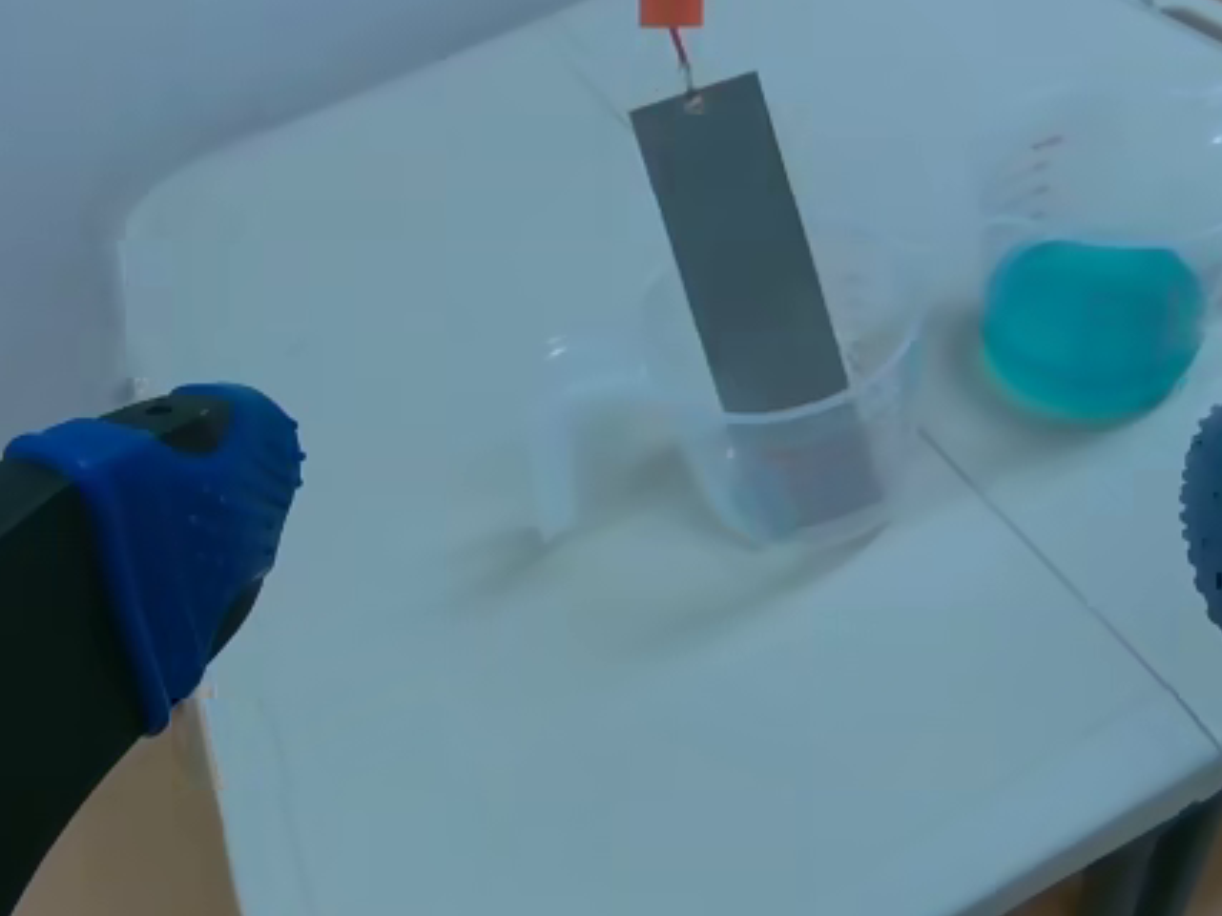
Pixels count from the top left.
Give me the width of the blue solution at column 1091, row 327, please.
Approximately 73 mm.

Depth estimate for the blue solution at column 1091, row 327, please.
Approximately 383 mm.

